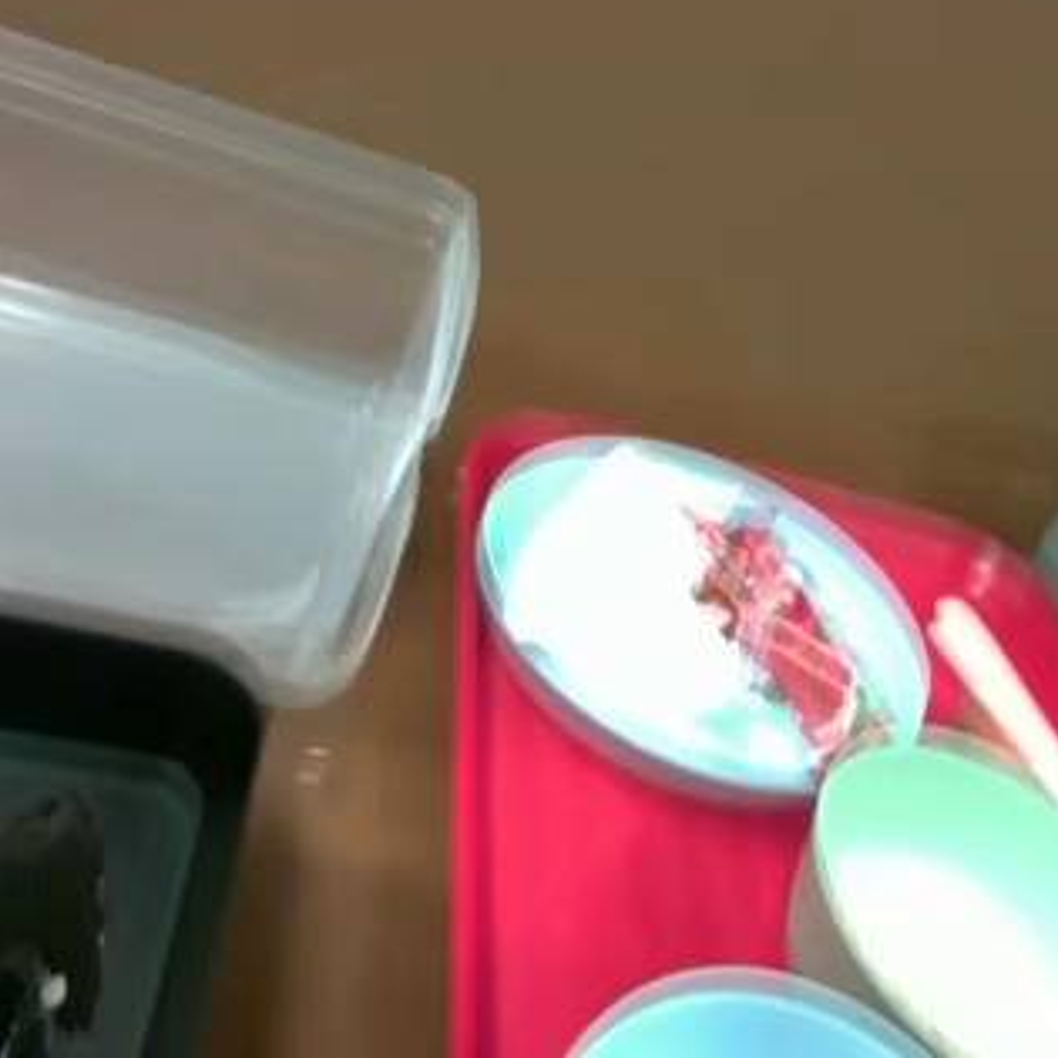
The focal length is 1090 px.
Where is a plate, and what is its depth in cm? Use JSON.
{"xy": [612, 569], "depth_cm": 43.9}
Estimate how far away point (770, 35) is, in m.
0.56
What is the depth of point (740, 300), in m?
0.64
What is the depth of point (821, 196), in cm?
60.3
